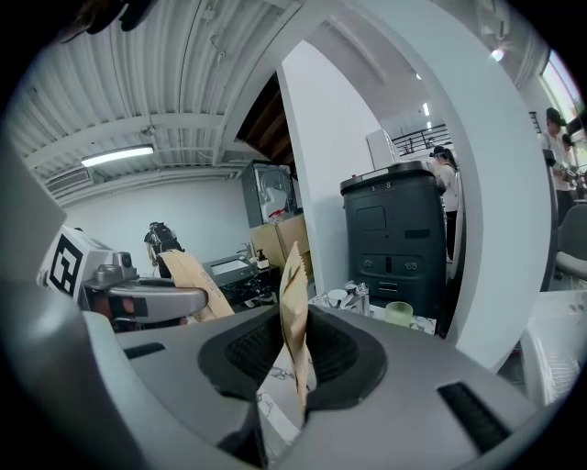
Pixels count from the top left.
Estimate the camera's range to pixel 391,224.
60.2 cm
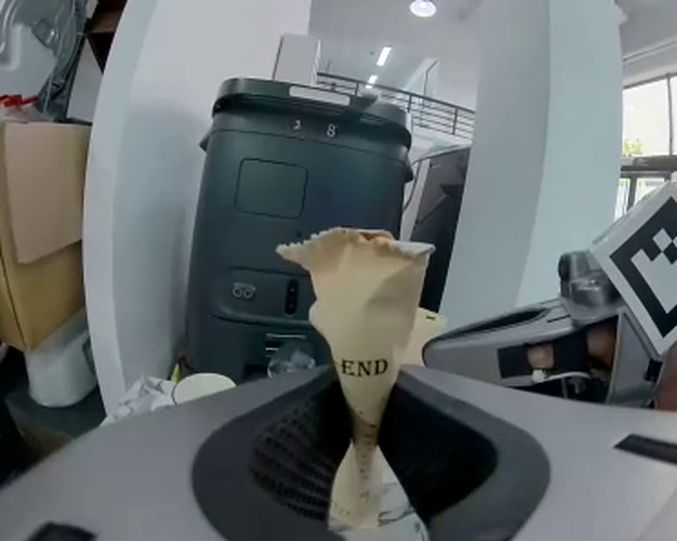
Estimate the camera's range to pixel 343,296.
8.8 cm
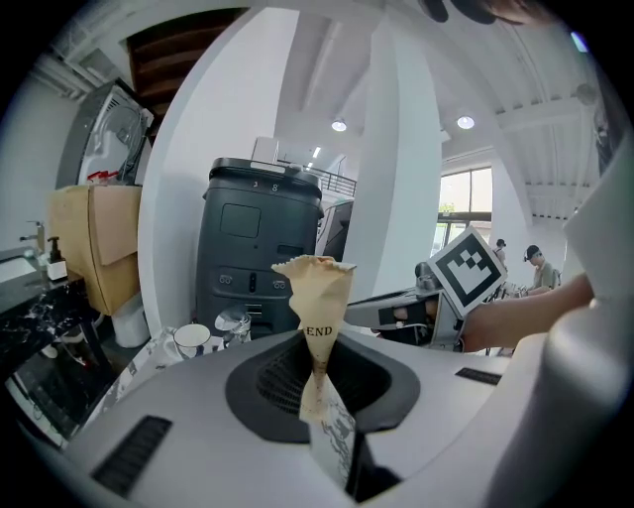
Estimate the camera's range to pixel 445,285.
11.3 cm
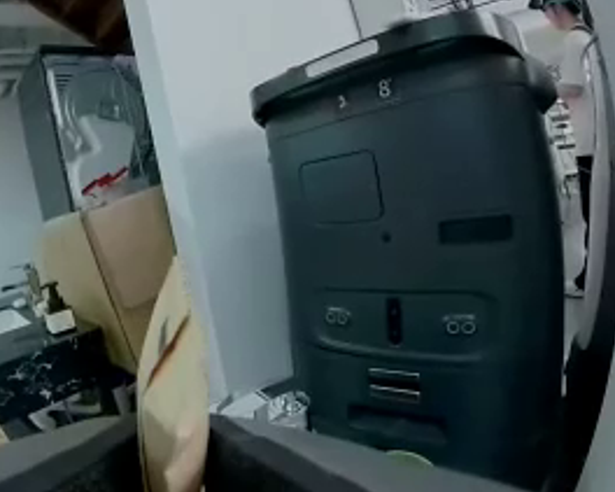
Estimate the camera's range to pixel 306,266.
76.0 cm
